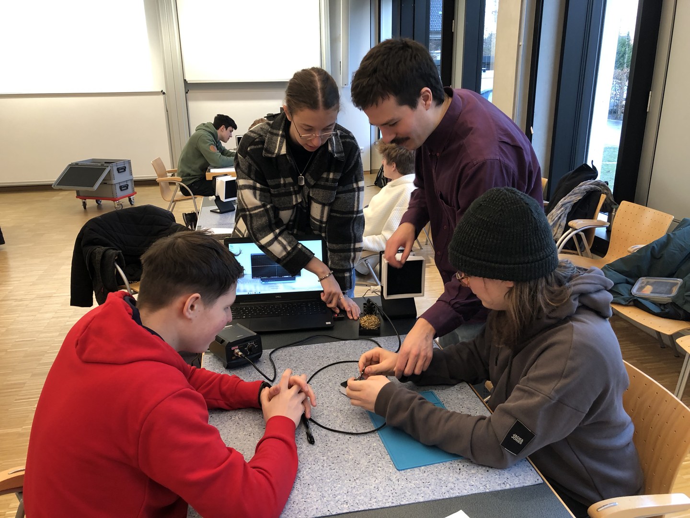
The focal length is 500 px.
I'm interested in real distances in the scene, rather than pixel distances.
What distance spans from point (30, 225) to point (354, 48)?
5527mm

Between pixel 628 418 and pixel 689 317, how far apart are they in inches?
64.3

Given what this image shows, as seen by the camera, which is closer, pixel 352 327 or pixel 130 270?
pixel 352 327

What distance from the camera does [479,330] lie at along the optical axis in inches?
57.8

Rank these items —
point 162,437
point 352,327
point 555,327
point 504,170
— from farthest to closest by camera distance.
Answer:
1. point 352,327
2. point 504,170
3. point 555,327
4. point 162,437

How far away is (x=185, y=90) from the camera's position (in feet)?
25.9

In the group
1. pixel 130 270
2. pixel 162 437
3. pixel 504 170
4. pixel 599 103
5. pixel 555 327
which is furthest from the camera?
pixel 599 103

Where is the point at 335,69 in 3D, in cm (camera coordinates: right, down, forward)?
(-15, -313, 823)

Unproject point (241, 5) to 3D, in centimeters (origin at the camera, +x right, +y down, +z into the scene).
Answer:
(-159, -391, 771)

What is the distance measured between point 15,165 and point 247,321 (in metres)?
7.90

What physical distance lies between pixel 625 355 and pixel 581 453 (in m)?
2.05

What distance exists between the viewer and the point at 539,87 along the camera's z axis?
399cm

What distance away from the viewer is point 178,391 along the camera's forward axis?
829 mm

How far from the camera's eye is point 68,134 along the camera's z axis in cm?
772

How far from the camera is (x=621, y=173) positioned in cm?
317

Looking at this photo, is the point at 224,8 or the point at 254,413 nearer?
the point at 254,413

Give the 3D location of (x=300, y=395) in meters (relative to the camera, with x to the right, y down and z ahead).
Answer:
(-0.10, 0.31, 1.13)

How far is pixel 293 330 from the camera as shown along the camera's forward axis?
156 cm

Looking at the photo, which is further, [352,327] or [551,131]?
[551,131]

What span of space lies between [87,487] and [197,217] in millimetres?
3455

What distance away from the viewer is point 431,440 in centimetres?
100

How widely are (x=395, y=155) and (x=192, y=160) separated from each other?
2809 millimetres

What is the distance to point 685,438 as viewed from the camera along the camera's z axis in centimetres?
105
